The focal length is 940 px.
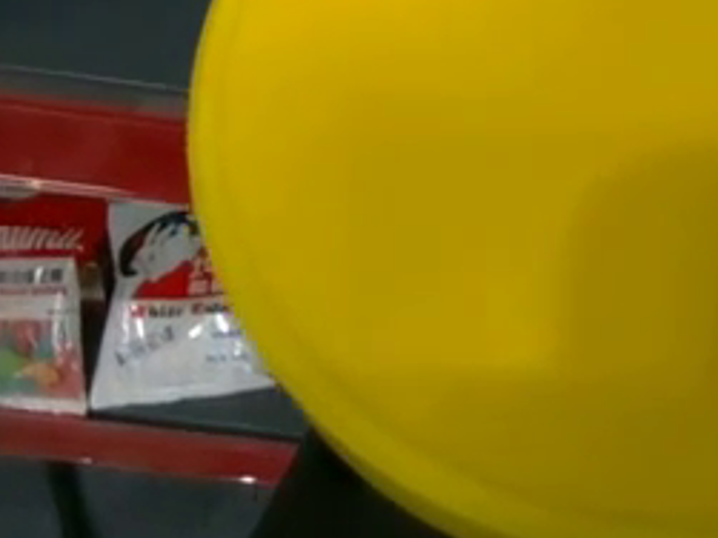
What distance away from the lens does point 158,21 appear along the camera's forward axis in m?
0.406

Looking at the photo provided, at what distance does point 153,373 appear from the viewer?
2.549ft

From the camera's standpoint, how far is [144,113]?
1.255 ft

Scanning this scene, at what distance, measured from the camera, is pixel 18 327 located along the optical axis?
0.800 metres

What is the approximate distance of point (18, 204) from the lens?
0.833 meters

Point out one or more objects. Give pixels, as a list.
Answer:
- yellow-lidded can (716, 153)

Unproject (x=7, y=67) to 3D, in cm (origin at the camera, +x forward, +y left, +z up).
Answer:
(40.1, 13.2, 7.9)

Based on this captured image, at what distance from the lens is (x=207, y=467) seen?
78.4cm

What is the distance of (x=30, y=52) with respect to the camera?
404mm

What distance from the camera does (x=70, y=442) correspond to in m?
0.802
